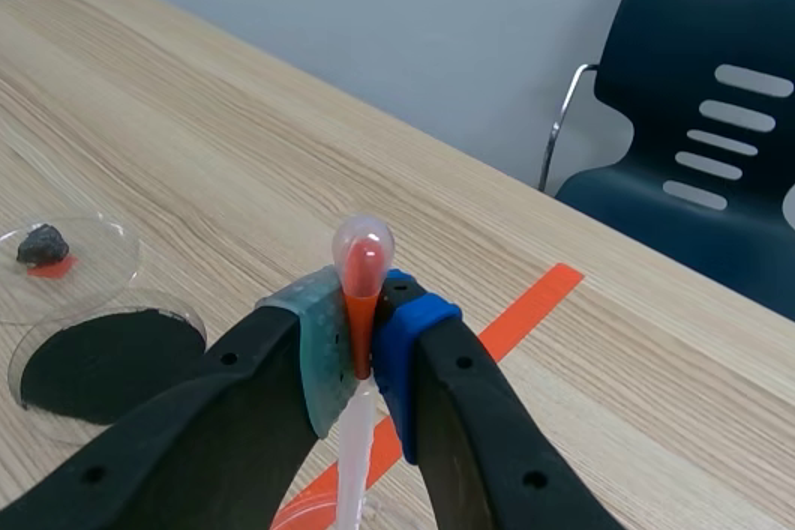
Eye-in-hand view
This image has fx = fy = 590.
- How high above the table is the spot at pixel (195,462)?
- Roughly 7.0 inches.
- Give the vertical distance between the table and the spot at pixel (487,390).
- Roughly 7.2 inches.
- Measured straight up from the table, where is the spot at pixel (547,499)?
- Roughly 7.5 inches.
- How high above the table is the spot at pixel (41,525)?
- Roughly 7.4 inches.
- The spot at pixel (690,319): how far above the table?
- Roughly 0.0 inches.
